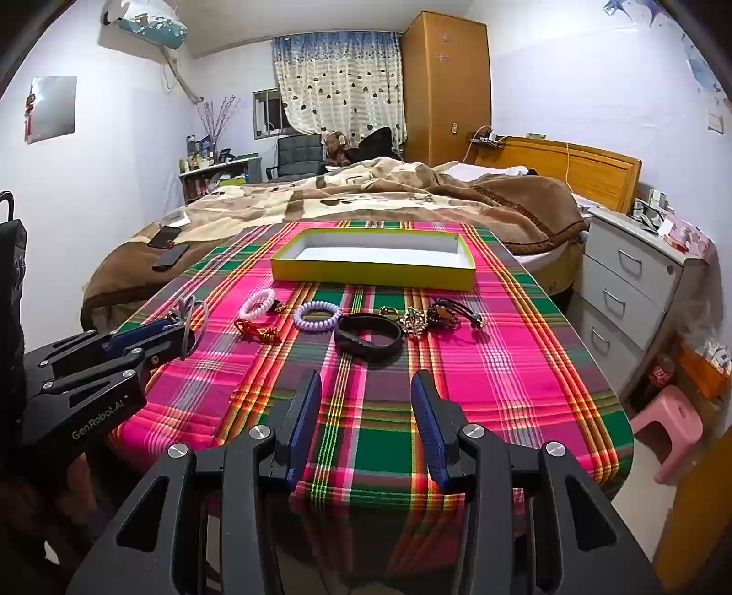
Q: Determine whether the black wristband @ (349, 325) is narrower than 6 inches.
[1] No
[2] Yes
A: 2
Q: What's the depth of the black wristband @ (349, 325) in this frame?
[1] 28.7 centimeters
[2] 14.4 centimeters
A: 1
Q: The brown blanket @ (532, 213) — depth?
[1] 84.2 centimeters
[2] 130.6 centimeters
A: 1
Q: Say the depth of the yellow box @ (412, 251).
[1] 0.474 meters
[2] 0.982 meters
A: 1
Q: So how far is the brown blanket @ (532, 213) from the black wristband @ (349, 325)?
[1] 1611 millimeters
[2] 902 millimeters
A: 2
